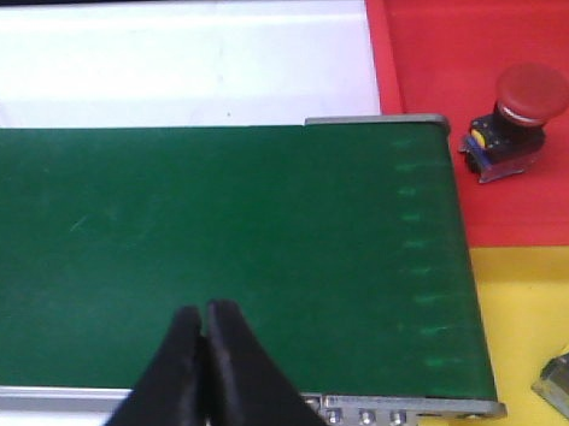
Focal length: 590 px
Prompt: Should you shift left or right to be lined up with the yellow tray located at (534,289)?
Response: Compared with the jaws, the yellow tray located at (534,289) is off to the right.

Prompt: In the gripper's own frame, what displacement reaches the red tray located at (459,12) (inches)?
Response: Measured from the fingertips in the gripper frame, the red tray located at (459,12) lies 7.6 in to the right, 1.5 in up and 14.2 in forward.

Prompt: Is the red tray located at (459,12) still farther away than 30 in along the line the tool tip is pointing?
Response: no

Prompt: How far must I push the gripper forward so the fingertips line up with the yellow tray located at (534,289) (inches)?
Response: Along the gripper's pointing direction, the yellow tray located at (534,289) lies ahead of the fingertips by 7.6 in.

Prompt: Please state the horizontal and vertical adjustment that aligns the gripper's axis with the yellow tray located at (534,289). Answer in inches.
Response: Aligning the claw with the yellow tray located at (534,289) in the end effector's frame takes 7.4 in to the right and 4.0 in down.

